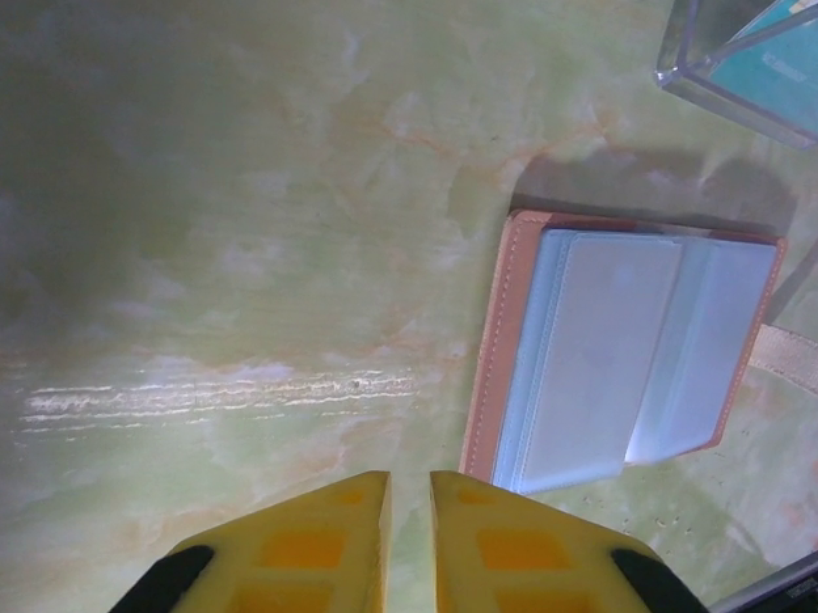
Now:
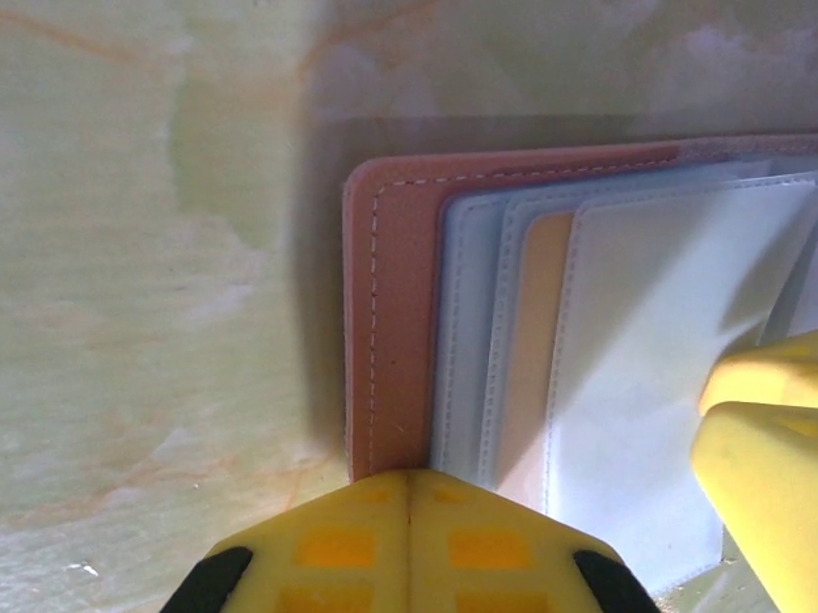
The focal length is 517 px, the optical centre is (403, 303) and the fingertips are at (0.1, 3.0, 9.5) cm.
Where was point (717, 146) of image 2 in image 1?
[655, 227]
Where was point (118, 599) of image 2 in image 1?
[362, 411]
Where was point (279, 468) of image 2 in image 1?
[445, 356]
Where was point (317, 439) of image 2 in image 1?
[464, 344]
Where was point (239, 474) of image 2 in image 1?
[428, 354]
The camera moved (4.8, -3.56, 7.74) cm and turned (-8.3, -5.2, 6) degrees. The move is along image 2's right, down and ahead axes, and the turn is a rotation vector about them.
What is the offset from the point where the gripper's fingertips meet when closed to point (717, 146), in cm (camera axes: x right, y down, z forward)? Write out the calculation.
Match in image 1: (655, 227)
Lens distortion: small
Without the rotation = (655, 227) rotated by (8.3, 5.2, -6) degrees = (712, 111)
Parallax in y = 111 - 146 = -35 px
Pixels from centre = 111 - 303 = -192 px
Depth = (focal length * move down - pixels from centre * move ahead) / parallax = (517 * (-3.56) - (-192) * 7.74) / (-35) = (-1840.52 - (-1486.08)) / (-35) = -354.44 / (-35) = 10.1 cm
Right of the camera = (x - centre x) * depth / focal length = (717 - 403) * 10.1 / 517 = 6.1 cm
Down from the camera = (y - centre y) * depth / focal length = (146 - 303) * 10.1 / 517 = -3.1 cm
Offset = (right, down, depth) - fingertips = (6.1, -3.1, 10.1) - (0.1, 3.0, 9.5) = (6.0, -6.1, 0.6) cm
Between the fingers? no
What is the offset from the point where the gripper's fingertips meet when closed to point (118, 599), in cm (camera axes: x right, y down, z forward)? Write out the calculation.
Match in image 1: (362, 411)
Lens distortion: small
Without the rotation = (362, 411) rotated by (8.3, 5.2, -6) degrees = (417, 336)
Parallax in x = 417 - 118 = 299 px
Pixels from centre = 417 - 403 = 14 px
Depth = (focal length * move right - pixels from centre * move ahead) / parallax = (517 * 4.8 - 14 * 7.74) / 299 = (2481.6 - 108.36) / 299 = 2373.24 / 299 = 7.9 cm
Right of the camera = (x - centre x) * depth / focal length = (118 - 403) * 7.9 / 517 = -4.4 cm
Down from the camera = (y - centre y) * depth / focal length = (599 - 303) * 7.9 / 517 = 4.5 cm
Offset = (right, down, depth) - fingertips = (-4.4, 4.5, 7.9) - (0.1, 3.0, 9.5) = (-4.5, 1.5, -1.6) cm
Between the fingers? maybe
